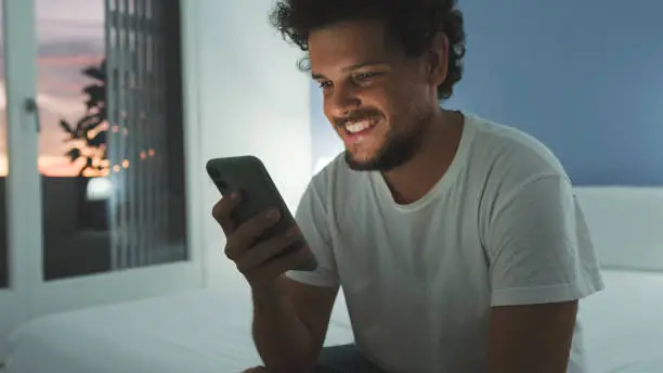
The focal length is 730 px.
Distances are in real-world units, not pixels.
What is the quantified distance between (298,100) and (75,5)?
117 cm

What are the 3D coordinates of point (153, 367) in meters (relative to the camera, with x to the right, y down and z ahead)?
(-0.34, 0.35, 1.41)

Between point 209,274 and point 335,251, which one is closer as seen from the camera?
point 335,251

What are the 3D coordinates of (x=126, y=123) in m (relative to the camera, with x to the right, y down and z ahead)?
(-0.81, -0.25, 2.89)

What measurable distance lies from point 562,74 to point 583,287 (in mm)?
1916

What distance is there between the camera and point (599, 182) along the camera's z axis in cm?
259

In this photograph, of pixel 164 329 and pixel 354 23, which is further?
pixel 164 329

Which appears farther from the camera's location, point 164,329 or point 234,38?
point 234,38

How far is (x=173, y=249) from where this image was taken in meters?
3.14

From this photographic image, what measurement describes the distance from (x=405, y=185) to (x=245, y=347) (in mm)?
645

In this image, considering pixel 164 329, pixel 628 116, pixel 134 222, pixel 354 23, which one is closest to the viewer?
pixel 354 23

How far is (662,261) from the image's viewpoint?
2.28 metres

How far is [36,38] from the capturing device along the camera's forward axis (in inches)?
103

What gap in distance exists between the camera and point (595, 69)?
256cm

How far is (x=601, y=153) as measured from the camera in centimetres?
257

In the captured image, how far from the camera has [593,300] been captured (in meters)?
1.90

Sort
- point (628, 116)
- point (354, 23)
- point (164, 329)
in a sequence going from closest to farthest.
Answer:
1. point (354, 23)
2. point (164, 329)
3. point (628, 116)

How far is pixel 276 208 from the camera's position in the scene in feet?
3.14

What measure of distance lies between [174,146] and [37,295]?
836 millimetres

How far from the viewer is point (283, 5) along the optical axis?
117 cm

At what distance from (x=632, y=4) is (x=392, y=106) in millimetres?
1832

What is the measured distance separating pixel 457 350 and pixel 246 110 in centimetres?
247

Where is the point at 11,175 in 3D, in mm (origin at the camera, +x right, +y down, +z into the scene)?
(-1109, -39, 2539)
